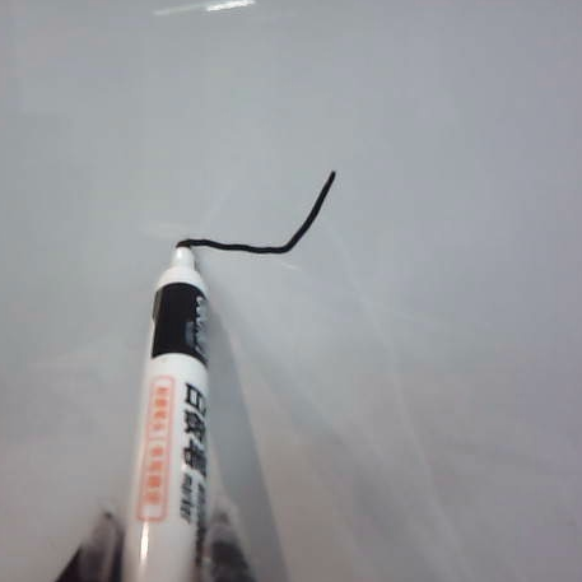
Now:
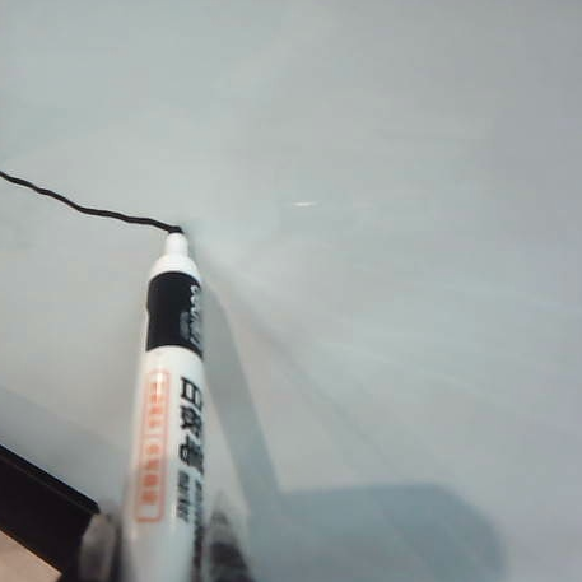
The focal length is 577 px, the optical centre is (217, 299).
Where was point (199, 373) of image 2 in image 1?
moved
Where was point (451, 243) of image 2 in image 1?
out of view
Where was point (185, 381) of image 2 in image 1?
moved
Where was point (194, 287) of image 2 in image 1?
moved
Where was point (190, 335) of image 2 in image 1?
moved
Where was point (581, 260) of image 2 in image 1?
out of view
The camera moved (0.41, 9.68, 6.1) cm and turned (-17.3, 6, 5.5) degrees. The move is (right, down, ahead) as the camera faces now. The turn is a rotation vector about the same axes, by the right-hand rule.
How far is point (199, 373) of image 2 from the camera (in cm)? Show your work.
Same point in image 1: it moved, so can't triangulate
Depth ~ 12.5 cm
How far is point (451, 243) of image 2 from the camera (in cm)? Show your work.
Same point in image 1: out of view, so can't triangulate
Depth ~ 13.5 cm
